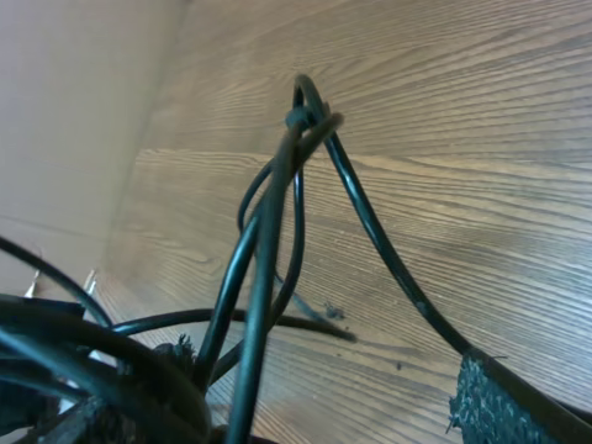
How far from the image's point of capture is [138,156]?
944mm

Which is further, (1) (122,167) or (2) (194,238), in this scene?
(1) (122,167)

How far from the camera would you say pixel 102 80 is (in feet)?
3.004

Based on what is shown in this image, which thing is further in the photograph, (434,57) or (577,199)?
(434,57)

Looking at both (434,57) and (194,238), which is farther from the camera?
(194,238)

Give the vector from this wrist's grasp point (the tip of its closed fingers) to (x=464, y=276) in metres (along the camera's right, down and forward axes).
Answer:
(0.124, 0.008, 0.207)

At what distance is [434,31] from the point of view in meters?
0.389

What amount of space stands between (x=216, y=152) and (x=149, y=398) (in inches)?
24.38

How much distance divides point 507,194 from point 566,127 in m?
0.062

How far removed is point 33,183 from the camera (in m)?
0.869

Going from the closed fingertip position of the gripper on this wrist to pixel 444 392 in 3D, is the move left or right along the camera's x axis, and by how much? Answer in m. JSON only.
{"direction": "right", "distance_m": 0.104}

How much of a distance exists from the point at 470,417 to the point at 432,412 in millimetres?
241

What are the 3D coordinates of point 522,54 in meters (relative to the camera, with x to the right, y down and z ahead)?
(0.187, -0.138, 0.312)

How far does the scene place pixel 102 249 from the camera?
37.82 inches

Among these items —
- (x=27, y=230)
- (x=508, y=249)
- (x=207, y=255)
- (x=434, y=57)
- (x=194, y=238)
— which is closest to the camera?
(x=508, y=249)

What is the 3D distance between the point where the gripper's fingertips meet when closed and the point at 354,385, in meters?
0.284

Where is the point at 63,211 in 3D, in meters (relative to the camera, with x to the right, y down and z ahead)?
(-0.500, -0.023, 0.907)

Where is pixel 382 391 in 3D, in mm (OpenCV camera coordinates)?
(73, 142, 329)

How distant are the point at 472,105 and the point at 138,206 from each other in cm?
71.4

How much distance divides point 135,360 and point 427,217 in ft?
0.982

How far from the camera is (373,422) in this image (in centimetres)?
32.9

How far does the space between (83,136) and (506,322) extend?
0.920 meters

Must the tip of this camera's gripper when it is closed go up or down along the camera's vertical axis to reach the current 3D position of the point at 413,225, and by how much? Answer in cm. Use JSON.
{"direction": "up", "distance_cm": 3.2}

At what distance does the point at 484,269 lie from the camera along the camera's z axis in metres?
0.292

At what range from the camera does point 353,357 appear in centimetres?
36.1

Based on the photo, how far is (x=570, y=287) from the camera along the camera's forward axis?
24.7 cm

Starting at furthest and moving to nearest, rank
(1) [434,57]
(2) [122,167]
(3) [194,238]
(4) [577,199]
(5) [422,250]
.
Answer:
(2) [122,167] > (3) [194,238] > (1) [434,57] > (5) [422,250] > (4) [577,199]
